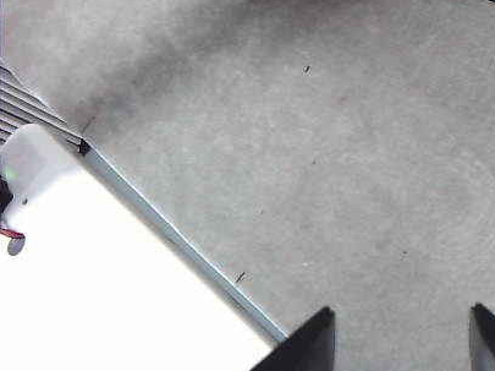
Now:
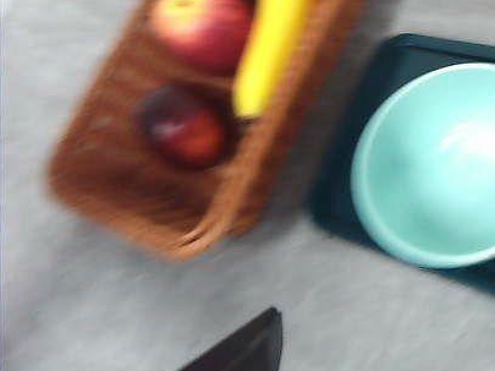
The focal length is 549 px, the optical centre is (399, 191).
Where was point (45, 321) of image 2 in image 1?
[161, 35]
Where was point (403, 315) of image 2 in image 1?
out of view
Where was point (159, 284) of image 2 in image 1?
[279, 14]
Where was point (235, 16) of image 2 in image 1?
out of view
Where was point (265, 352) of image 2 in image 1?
on the gripper
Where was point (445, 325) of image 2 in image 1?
out of view
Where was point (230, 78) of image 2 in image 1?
out of view
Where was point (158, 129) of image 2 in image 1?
out of view
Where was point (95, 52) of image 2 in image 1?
out of view
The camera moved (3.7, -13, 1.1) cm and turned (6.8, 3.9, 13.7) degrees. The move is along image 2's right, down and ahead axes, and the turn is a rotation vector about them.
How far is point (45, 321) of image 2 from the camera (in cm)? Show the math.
Same point in image 1: (161, 35)
Lens distortion: small
With the camera's turn undone = (161, 35) rotated by (-6.8, -3.9, -13.7) degrees = (98, 164)
Parallax in y = 164 - 321 = -157 px
Pixels from centre = 164 - 191 = -27 px
Depth = (focal length * move down - pixels from centre * move ahead) / parallax = (549 * (-13) - (-27) * 1.1) / (-157) = (-7137 - (-29.7)) / (-157) = -7107.3 / (-157) = 45.3 cm
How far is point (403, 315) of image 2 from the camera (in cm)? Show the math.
Same point in image 1: out of view, so can't triangulate
Depth ≈ 35.1 cm
